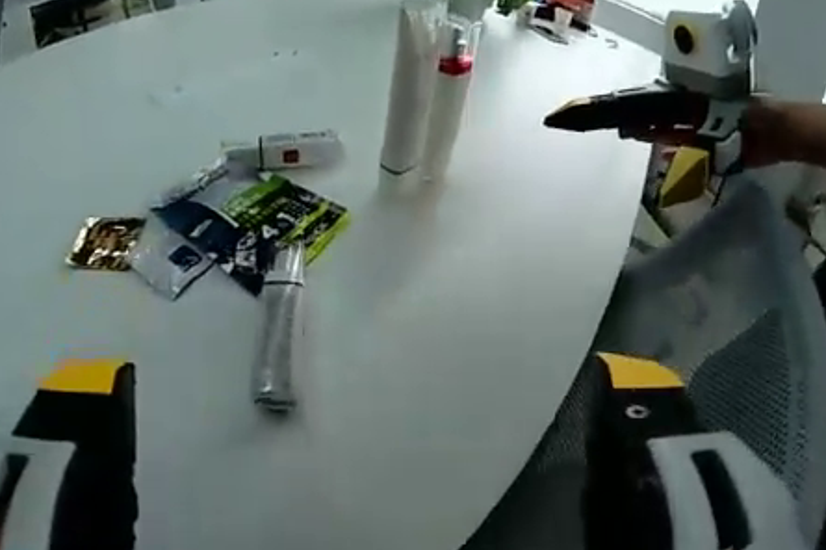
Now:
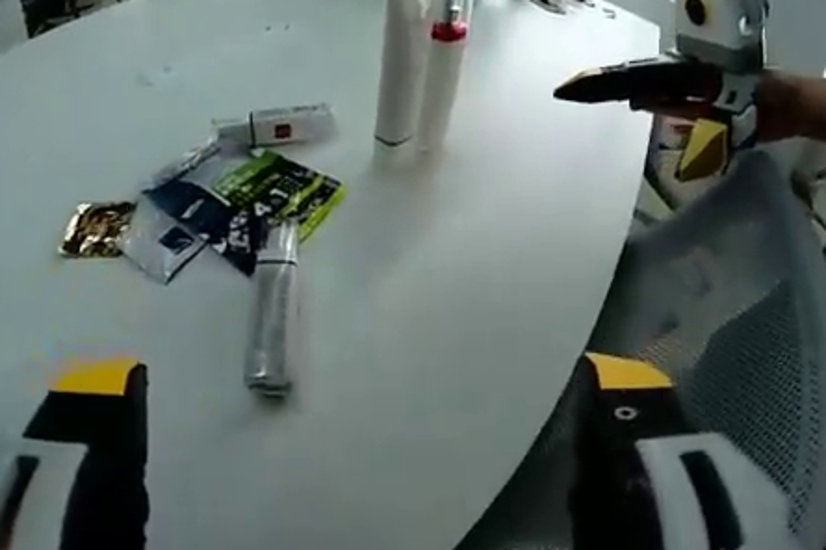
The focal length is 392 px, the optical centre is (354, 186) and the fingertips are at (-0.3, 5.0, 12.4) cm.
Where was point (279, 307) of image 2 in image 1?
[285, 327]
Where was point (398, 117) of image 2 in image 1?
[403, 148]
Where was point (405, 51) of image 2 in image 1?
[413, 85]
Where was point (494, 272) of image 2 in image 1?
[493, 299]
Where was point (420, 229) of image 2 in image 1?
[423, 257]
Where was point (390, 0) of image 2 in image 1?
[400, 36]
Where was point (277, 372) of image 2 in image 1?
[283, 388]
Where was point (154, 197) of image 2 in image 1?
[163, 215]
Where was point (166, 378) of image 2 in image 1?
[171, 389]
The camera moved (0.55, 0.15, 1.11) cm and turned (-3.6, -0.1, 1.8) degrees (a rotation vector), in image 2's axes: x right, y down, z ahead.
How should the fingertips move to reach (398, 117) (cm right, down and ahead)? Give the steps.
Match in image 1: (403, 148)
Lens distortion: small
With the camera's turn undone = (403, 148) rotated by (3.6, 0.1, -1.8) degrees = (402, 121)
Disparity in x = 402 - 398 = 4 px, too small to triangulate
Estimated depth ≈ 32.7 cm
Right of the camera = (x - centre x) · depth / focal length = (398 - 354) · 32.7 / 392 = 3.7 cm
Down from the camera = (y - centre y) · depth / focal length = (117 - 186) · 32.7 / 392 = -5.8 cm
Offset = (right, down, depth) - fingertips = (3.7, -5.8, 32.7) - (-0.3, 5.0, 12.4) = (4.0, -10.8, 20.3) cm
Between the fingers? no
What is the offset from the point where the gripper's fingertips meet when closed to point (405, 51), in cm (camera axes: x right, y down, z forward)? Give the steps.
Match in image 1: (413, 85)
Lens distortion: small
With the camera's turn undone = (413, 85) rotated by (3.6, 0.1, -1.8) degrees = (411, 56)
Disparity in x = 411 - 405 = 6 px, too small to triangulate
Estimated depth ≈ 28.6 cm
Right of the camera ≈ 3.9 cm
Down from the camera ≈ -10.3 cm
Offset = (right, down, depth) - fingertips = (3.9, -10.3, 28.6) - (-0.3, 5.0, 12.4) = (4.2, -15.3, 16.2) cm
Between the fingers? no
